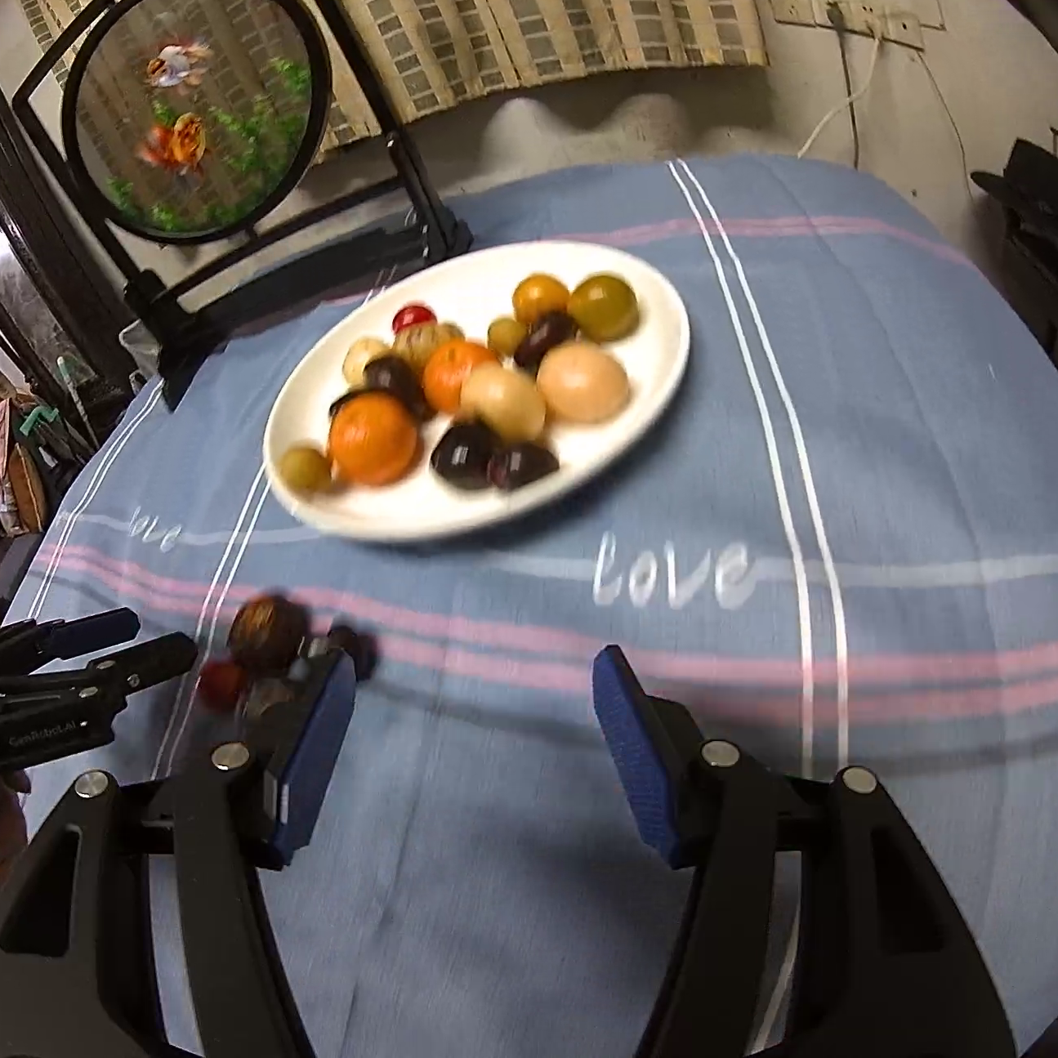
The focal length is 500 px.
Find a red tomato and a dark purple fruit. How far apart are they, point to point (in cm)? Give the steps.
Red tomato: at (221, 680), depth ≈ 21.2 cm
Dark purple fruit: at (516, 466), depth ≈ 20.3 cm
Gap across the image ≈ 17.0 cm
Depth gap = 21.2 - 20.3 = 0.9 cm
Distance = √(gap across the image² + depth gap²) = √(17.0² + 0.9²) = 17.0 cm
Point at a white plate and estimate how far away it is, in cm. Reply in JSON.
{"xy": [466, 288], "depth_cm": 34.0}
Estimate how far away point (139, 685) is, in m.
0.16
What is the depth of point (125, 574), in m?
0.32
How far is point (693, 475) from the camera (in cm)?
20.3
